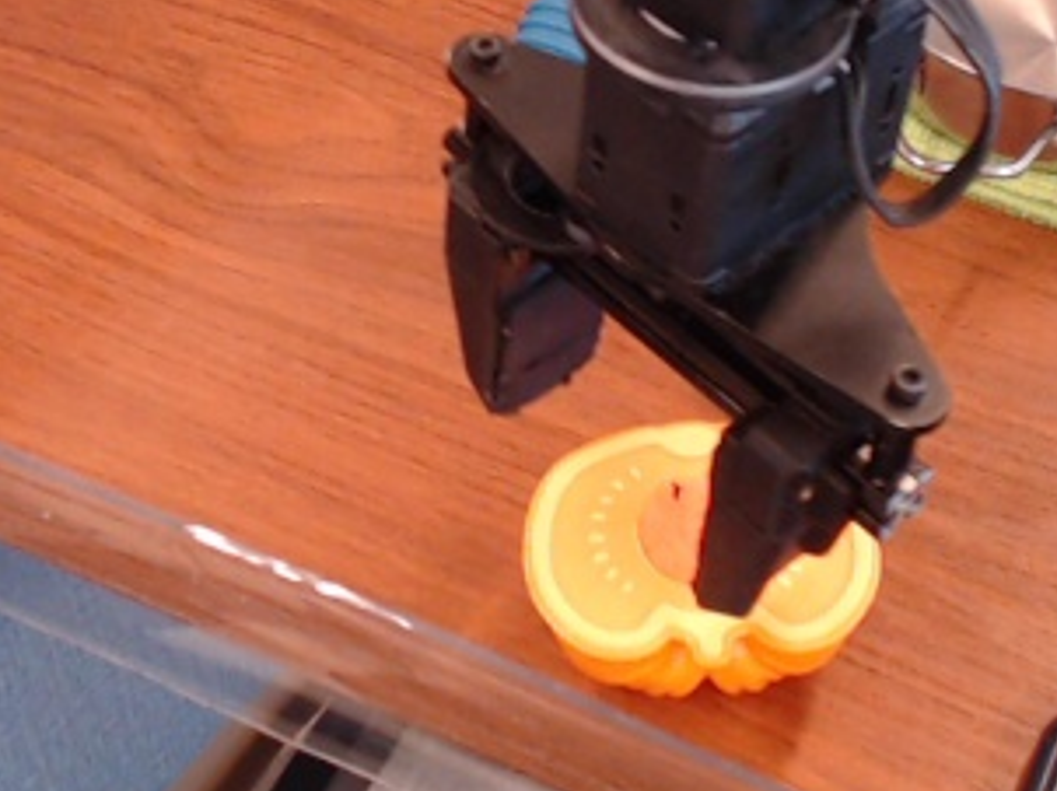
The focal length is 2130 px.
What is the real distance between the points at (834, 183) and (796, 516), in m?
0.05
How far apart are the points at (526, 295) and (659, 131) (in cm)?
7.0
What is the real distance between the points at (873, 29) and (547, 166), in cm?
5.8
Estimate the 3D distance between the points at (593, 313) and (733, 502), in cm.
6.5
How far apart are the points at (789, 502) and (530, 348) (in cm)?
7.2
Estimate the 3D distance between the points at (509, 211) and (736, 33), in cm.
8.1
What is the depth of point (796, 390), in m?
0.32
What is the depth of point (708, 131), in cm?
29.2
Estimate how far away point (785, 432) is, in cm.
31.6
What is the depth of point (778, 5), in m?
0.28
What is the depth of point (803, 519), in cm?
32.3
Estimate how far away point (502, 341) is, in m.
0.37
